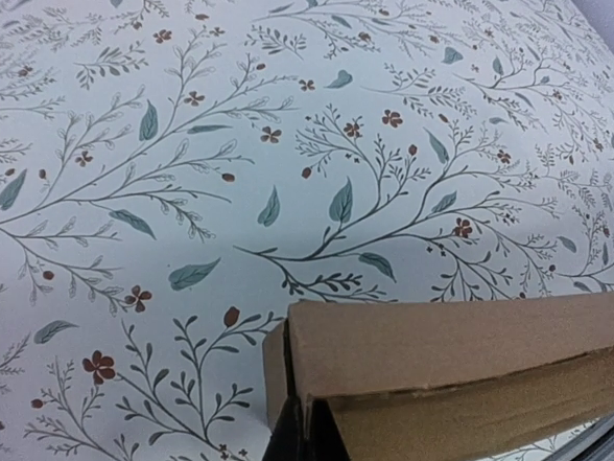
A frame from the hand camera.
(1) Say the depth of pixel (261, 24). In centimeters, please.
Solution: 26.7 cm
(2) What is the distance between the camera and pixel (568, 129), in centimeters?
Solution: 30.2 cm
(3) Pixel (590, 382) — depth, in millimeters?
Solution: 105 mm
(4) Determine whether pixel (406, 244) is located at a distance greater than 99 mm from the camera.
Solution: yep
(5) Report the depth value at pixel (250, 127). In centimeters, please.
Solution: 23.0 cm
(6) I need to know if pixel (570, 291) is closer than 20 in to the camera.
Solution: yep
